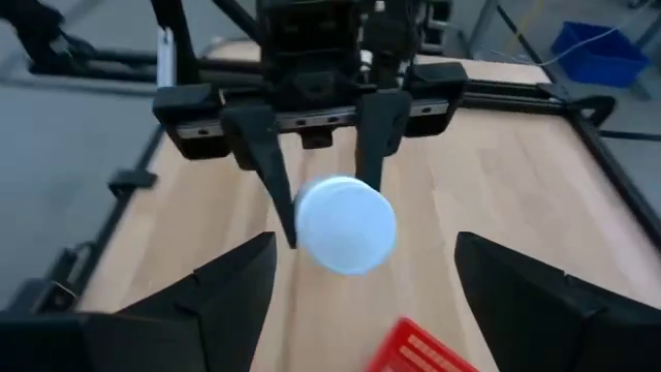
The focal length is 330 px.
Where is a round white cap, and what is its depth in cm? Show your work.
Position in the image: (345, 215)
Endpoints: (295, 225), (396, 225)
Apparent size = 396 − 295 = 101 px
Actual size ≈ 3.8 cm
Depth = focal length × actual size / apparent size = 330 × 3.8 / 101 = 12.4 cm
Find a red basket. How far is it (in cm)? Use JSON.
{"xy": [411, 351], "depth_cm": 33.0}
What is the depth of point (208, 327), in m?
0.061
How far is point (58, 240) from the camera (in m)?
1.279
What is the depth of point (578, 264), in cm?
43.6
